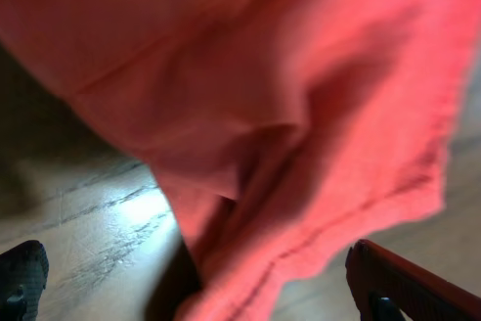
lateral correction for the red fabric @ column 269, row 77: right
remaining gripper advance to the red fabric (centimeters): 3.3
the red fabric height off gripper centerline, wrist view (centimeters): 4.6 up
